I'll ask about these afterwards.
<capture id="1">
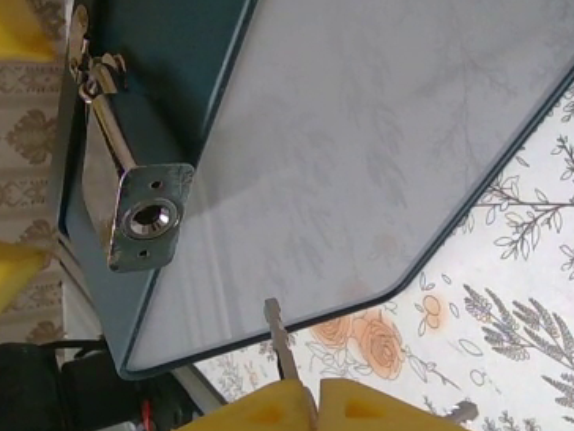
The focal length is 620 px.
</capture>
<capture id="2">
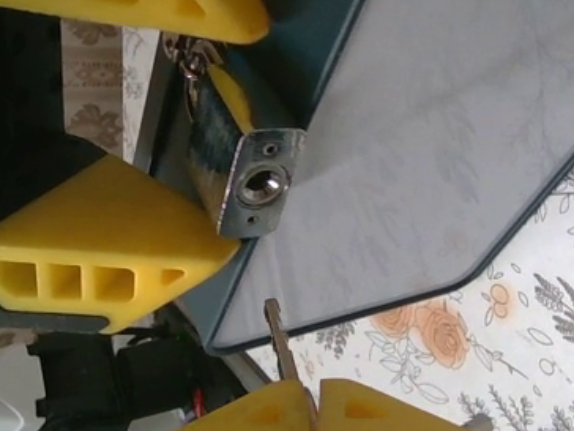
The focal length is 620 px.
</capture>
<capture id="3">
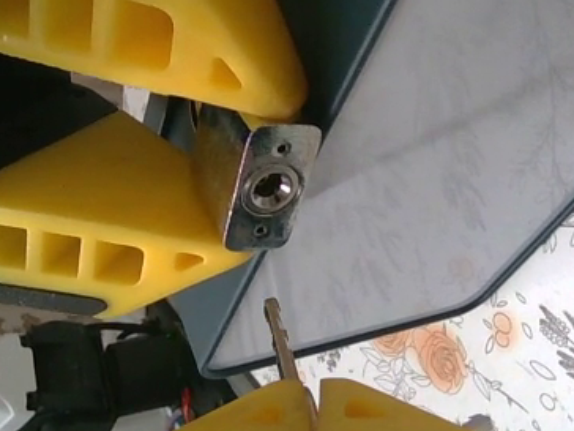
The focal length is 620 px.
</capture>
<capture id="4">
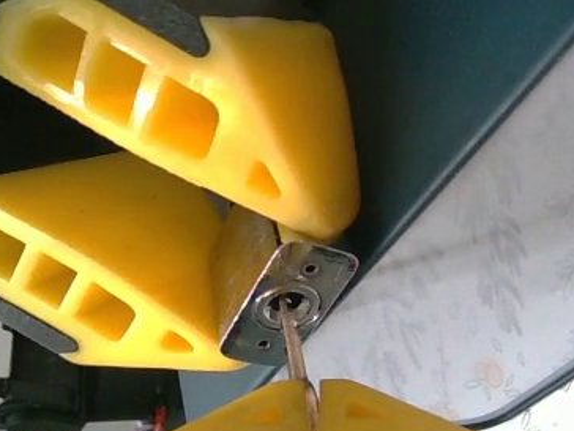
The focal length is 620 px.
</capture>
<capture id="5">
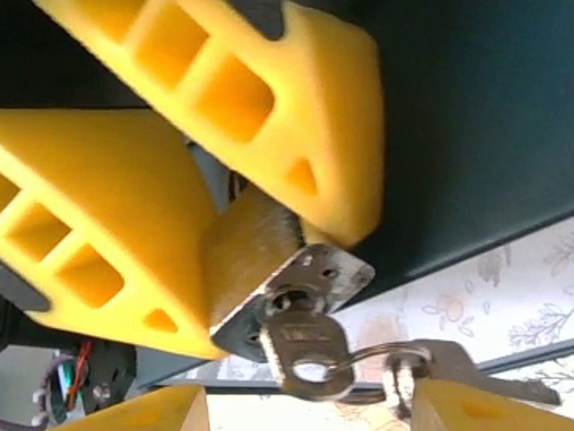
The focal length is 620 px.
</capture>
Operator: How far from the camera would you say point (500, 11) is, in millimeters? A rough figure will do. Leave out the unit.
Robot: 101
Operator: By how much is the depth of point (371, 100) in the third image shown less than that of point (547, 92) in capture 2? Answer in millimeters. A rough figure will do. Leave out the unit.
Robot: 47
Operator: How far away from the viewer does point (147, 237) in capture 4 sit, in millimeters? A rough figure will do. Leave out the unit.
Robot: 123
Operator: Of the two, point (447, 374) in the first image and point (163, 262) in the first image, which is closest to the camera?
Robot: point (163, 262) in the first image
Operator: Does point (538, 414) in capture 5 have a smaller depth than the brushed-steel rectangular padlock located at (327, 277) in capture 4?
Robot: Yep
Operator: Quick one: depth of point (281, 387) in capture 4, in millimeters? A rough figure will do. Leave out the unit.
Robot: 88
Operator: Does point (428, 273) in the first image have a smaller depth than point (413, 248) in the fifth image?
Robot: Nope
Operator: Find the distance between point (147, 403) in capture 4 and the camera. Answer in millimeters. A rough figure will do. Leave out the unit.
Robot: 518
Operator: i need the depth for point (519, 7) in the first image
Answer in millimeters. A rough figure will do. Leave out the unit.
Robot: 138
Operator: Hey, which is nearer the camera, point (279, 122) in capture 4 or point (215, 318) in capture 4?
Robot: point (279, 122) in capture 4
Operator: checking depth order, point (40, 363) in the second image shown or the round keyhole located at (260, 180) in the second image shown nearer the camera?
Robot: round keyhole located at (260, 180) in the second image shown
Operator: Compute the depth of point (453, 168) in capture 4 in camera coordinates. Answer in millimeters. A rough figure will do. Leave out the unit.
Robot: 91
